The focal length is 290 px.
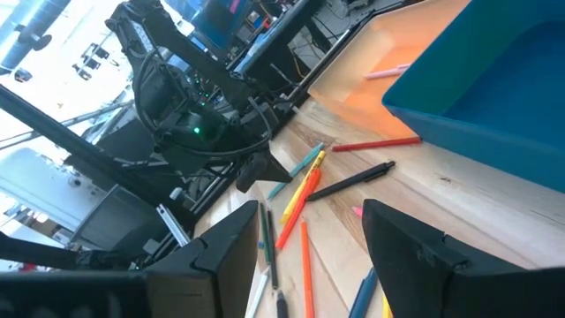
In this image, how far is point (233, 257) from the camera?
70mm

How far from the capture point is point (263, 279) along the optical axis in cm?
38.4

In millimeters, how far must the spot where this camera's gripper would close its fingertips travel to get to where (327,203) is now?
284

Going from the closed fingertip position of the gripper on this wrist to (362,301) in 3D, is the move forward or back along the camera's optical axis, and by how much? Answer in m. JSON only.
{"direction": "forward", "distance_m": 0.137}

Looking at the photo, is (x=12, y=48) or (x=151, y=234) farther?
(x=12, y=48)

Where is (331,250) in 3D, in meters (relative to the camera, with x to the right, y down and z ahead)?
(0.053, 0.101, 0.323)

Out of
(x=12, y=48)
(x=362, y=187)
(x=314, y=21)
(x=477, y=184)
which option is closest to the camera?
(x=477, y=184)

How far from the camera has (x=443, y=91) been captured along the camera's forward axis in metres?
0.306

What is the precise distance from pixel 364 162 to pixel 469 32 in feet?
0.600

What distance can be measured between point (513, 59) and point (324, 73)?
345 millimetres

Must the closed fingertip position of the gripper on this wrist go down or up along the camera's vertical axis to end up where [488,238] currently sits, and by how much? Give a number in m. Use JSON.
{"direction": "down", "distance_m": 0.038}

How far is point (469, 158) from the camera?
0.868ft

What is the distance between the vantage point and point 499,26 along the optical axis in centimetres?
30.1

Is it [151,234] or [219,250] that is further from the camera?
[151,234]

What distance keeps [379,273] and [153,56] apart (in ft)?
1.465

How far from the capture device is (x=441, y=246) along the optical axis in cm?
6.7

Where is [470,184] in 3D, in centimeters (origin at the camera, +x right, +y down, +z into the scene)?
(16.1, 2.0, 24.5)

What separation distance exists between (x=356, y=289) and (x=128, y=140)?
13.242 ft

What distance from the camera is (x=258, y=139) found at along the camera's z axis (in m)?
0.464

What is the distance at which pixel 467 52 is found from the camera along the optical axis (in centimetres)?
29.9

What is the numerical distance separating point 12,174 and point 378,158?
363.4 cm

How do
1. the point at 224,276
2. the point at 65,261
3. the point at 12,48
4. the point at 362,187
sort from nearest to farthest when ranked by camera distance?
the point at 224,276
the point at 362,187
the point at 65,261
the point at 12,48

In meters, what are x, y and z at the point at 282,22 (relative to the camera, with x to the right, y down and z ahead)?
(-0.009, -0.547, 1.131)

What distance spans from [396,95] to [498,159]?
0.111m

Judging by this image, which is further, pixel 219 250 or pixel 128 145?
pixel 128 145

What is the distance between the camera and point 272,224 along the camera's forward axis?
1.521 ft

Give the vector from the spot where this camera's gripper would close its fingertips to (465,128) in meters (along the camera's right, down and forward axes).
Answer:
(0.118, -0.041, 0.093)
